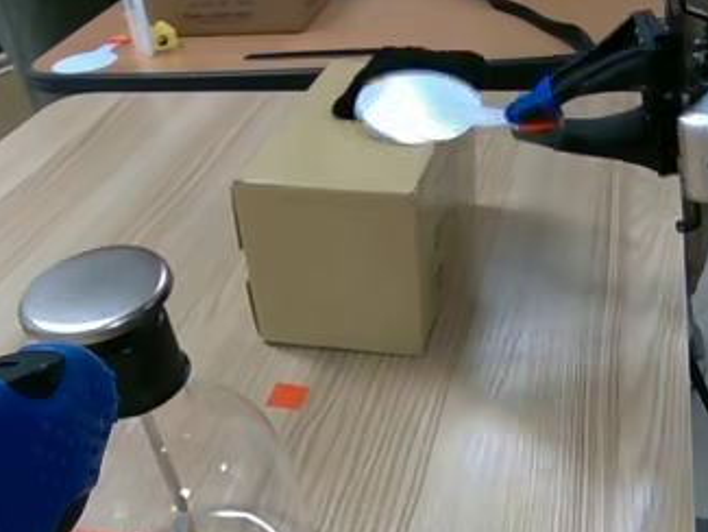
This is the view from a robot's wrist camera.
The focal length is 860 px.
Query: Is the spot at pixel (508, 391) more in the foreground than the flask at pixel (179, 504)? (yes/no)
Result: no
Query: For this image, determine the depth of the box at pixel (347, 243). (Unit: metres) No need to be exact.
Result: 0.45 metres
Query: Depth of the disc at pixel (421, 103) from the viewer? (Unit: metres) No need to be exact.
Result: 0.49 metres
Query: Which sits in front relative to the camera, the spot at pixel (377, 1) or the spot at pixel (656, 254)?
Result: the spot at pixel (656, 254)
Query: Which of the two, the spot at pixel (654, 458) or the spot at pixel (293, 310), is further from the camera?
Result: the spot at pixel (293, 310)
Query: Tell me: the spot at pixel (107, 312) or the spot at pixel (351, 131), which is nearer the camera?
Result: the spot at pixel (107, 312)
